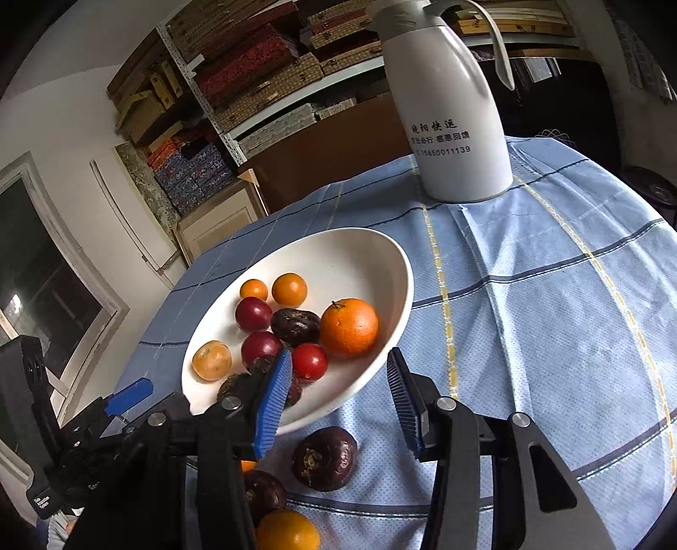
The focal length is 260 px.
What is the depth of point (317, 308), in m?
0.269
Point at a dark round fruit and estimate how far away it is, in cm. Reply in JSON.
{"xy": [252, 312], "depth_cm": 25.7}
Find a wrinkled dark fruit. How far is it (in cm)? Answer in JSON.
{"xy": [323, 461], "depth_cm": 13.3}
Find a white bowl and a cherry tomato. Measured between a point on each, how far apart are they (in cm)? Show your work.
White bowl: at (349, 262), depth ≈ 29.4 cm
Cherry tomato: at (309, 358), depth ≈ 18.1 cm
Offset across the image ≈ 8.5 cm
Depth offset = 29.4 - 18.1 = 11.3 cm
Distance = sqrt(offset across the image^2 + depth offset^2) = sqrt(8.5^2 + 11.3^2) = 14.1 cm
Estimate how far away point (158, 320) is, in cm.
48.8
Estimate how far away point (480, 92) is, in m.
0.207
